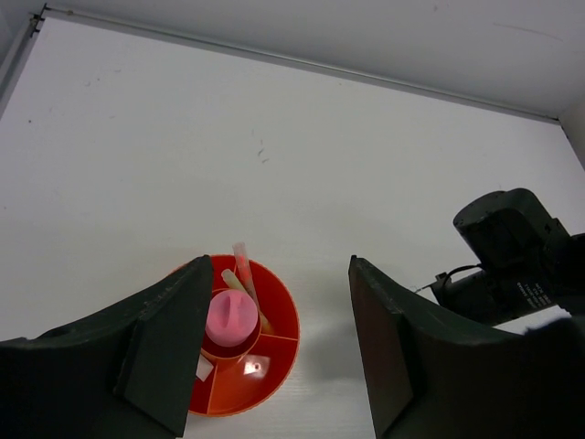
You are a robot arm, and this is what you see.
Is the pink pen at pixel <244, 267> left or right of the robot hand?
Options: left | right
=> left
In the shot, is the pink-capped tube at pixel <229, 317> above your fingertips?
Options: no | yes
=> no
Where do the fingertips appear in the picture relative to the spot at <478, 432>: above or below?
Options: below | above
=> above
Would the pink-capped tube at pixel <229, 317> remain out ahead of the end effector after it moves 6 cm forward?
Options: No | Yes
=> No
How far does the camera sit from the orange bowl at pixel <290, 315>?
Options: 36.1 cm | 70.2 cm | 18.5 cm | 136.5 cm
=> 36.1 cm
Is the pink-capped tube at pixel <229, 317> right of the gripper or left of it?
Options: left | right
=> left
